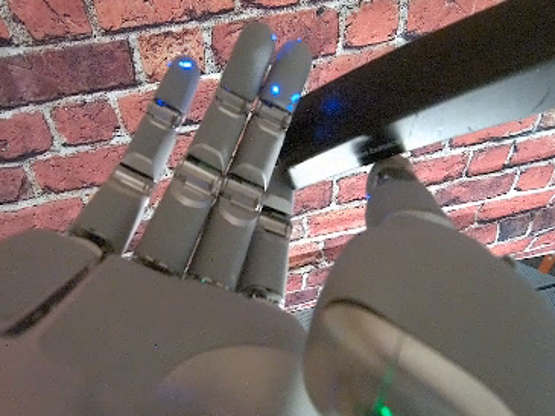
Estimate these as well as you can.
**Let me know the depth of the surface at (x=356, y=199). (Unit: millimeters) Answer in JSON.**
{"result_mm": 698}

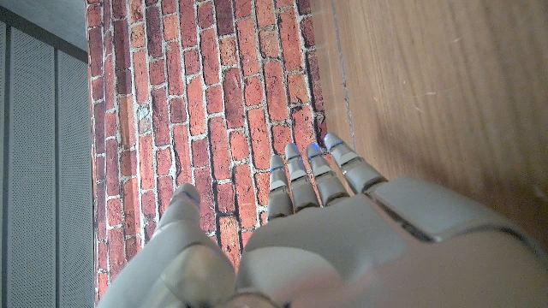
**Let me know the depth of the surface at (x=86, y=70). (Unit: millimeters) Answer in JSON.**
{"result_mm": 1394}

